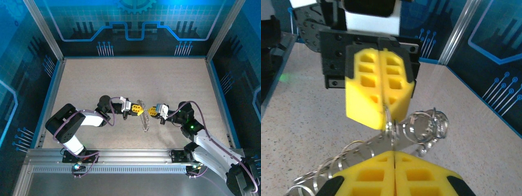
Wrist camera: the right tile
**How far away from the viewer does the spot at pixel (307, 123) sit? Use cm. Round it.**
33

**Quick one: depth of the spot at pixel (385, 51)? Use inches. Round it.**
5

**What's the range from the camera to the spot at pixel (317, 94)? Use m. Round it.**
0.40

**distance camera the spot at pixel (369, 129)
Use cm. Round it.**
36

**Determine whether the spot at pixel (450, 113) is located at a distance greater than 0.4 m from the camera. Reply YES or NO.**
YES

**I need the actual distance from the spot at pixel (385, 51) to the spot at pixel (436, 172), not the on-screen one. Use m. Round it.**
0.10

